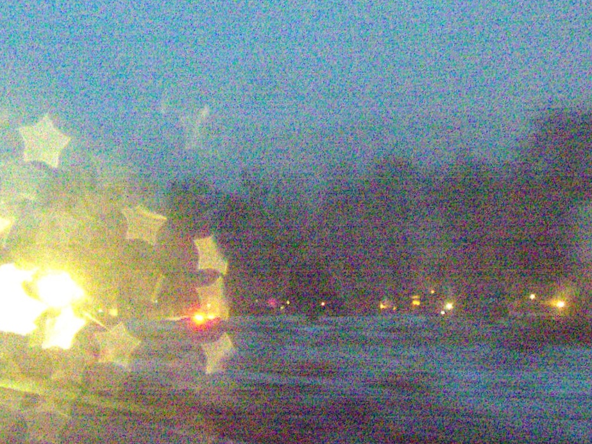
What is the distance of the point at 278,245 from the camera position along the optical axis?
77.2 m

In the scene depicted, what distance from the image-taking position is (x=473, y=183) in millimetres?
61495

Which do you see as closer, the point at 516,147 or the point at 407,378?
the point at 407,378

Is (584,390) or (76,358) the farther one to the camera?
(76,358)

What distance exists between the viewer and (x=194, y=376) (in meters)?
8.80

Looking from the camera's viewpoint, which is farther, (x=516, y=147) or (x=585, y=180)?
(x=516, y=147)

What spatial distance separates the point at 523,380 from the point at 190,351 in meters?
6.91

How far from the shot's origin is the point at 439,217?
65031 millimetres

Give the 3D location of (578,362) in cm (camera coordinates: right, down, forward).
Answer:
(497, 242, 1152)

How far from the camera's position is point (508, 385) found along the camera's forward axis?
8120 mm

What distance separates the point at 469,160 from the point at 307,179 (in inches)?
759

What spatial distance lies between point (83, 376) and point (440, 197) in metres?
59.1

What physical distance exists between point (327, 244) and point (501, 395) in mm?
63776

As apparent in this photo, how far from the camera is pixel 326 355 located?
37.9 feet

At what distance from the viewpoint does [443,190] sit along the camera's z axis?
215ft

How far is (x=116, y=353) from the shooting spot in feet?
39.3

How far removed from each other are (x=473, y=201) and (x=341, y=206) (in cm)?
1292

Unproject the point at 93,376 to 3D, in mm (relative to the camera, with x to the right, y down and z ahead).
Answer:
(-2940, 2182, 8974)

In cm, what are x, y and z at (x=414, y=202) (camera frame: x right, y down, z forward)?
(1171, -181, 6547)

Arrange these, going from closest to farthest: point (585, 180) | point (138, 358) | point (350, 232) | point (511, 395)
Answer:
1. point (511, 395)
2. point (138, 358)
3. point (585, 180)
4. point (350, 232)

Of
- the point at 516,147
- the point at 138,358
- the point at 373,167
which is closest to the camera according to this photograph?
the point at 138,358

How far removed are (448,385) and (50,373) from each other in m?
5.98

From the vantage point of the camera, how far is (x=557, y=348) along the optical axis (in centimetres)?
1418
